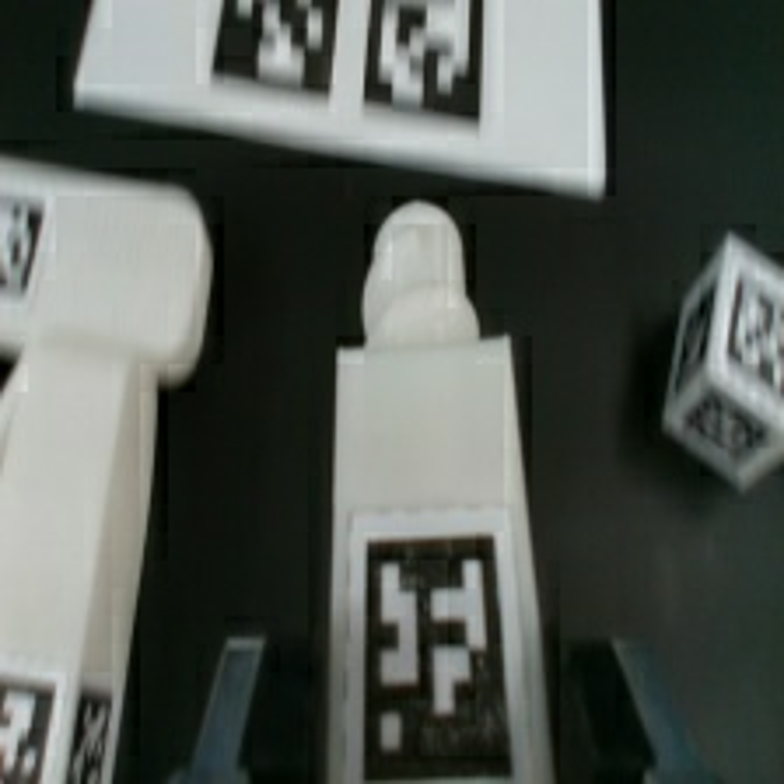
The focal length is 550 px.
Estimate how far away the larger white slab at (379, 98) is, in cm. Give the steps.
Real size ~ 20.6 cm
Endpoints: (78, 98), (600, 98)
Size in the image = 600 - 78 = 522 px
Depth = focal length * real size / size in the image = 550 * 20.6 / 522 = 21.7 cm
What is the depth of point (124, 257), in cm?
17.8
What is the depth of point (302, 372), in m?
0.20
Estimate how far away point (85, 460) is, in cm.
15.8
